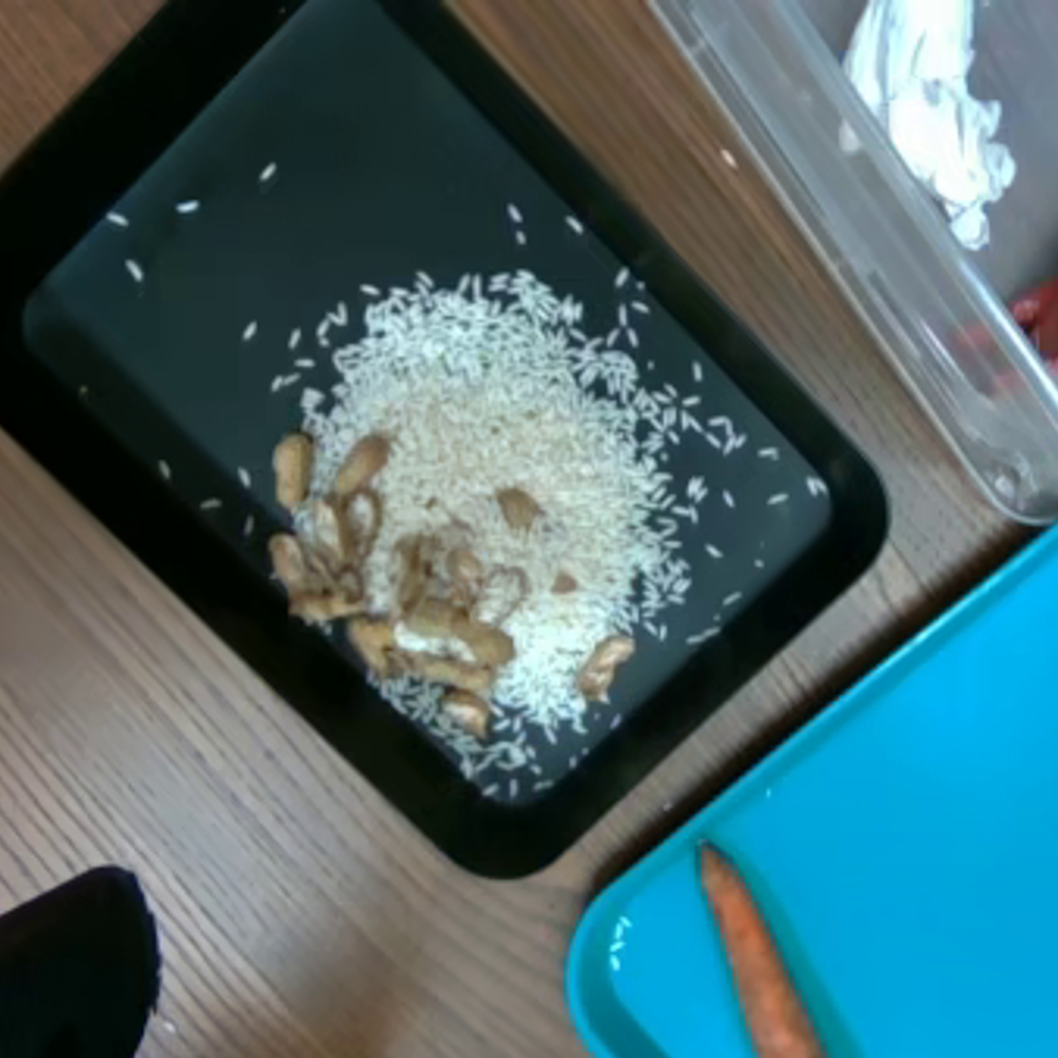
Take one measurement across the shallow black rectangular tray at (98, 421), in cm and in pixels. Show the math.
Physical size ≈ 27.5 cm
Edges: (91, 85), (713, 707)
Size in pixels = sqrt((713 - 91)^2 + (707 - 85)^2) = 880 px
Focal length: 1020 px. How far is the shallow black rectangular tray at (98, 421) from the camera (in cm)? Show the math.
Depth = focal length * physical size / size in pixels = 1020 * 27.5 / 880 = 31.9 cm
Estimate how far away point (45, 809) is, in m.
0.369
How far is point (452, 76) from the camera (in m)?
0.336
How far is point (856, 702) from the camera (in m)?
0.360
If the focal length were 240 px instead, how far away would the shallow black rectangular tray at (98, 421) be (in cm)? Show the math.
Depth = focal length * physical size / size in pixels = 240 * 27.5 / 880 = 7.5 cm
